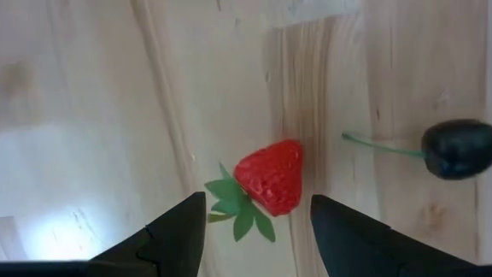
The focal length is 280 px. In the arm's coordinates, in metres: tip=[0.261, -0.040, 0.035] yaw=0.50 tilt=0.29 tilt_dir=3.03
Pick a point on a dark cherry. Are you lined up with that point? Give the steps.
Dark cherry: at (459, 147)
Spot straight below the gripper: (261, 199)
Offset right in the picture ≈ 0.073 m
Offset up in the picture ≈ 0.023 m
Picture right, in the arm's axes = (cos(yaw), sin(yaw)) = (cos(0.50), sin(0.50)) = (0.878, 0.479)
Picture up, in the arm's axes = (-sin(yaw), cos(yaw)) = (-0.479, 0.878)
Move = offset right · picture right + offset up · picture up = 0.073 · (0.878, 0.479) + 0.023 · (-0.479, 0.878) = (0.053, 0.055) m
Target = tip + move = (0.261, -0.040) + (0.053, 0.055) = (0.314, 0.015) m
Distance to move = √(0.053² + 0.055²) = 0.076 m
Lined up (within 0.02 m)? 0.076 ≥ 0.02, so no
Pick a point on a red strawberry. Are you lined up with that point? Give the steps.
Red strawberry: at (270, 174)
Spot straight below the gripper: (261, 199)
Offset right in the picture ≈ 0.004 m
Offset up in the picture ≈ 0.011 m
Picture right, in the arm's axes = (cos(yaw), sin(yaw)) = (cos(0.50), sin(0.50)) = (0.878, 0.479)
Picture up, in the arm's axes = (-sin(yaw), cos(yaw)) = (-0.479, 0.878)
Move = offset right · picture right + offset up · picture up = 0.004 · (0.878, 0.479) + 0.011 · (-0.479, 0.878) = (-0.002, 0.012) m
Target = tip + move = (0.261, -0.040) + (-0.002, 0.012) = (0.259, -0.028) m
Distance to move = √((-0.002)² + 0.012²) = 0.012 m
Lined up (within 0.02 m)? 0.012 < 0.02, so yes
